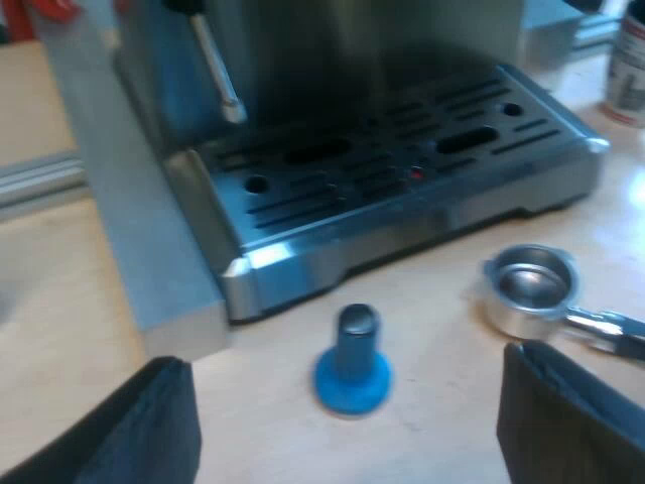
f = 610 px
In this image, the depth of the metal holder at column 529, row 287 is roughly 421 millimeters.
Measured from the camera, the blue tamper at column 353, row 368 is 361 millimeters away.
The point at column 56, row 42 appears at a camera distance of 549 millimeters.
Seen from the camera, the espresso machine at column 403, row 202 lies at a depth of 422 millimeters.
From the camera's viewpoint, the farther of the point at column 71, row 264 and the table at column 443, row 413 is the point at column 71, row 264.
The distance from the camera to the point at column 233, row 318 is 395 millimeters.
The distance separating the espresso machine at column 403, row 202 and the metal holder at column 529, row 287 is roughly 104 millimeters.
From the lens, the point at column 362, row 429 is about 370 millimeters away.
